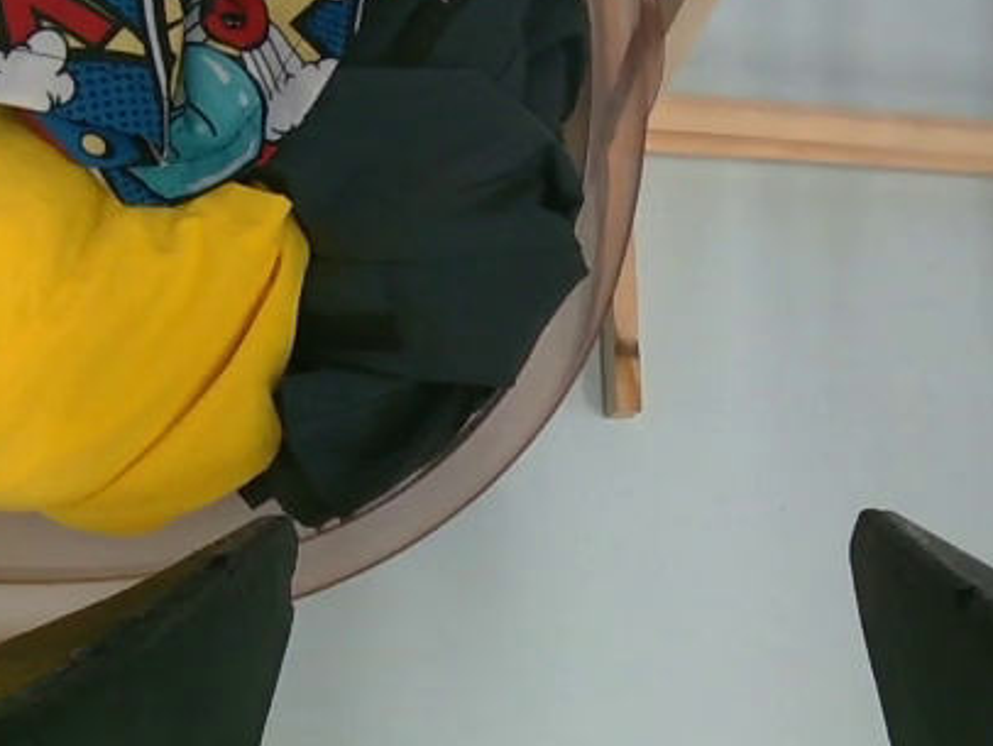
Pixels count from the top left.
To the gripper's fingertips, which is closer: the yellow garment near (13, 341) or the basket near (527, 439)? the basket
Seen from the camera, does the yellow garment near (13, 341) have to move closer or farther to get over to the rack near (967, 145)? farther
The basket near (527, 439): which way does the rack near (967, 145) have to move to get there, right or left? left
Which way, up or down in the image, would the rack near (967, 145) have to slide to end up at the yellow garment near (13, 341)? down
